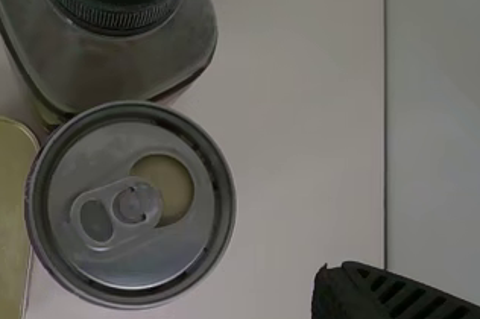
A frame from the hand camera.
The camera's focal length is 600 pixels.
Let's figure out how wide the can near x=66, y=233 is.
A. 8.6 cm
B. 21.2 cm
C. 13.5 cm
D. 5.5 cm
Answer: D
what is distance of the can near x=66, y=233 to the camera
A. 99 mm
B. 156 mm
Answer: B
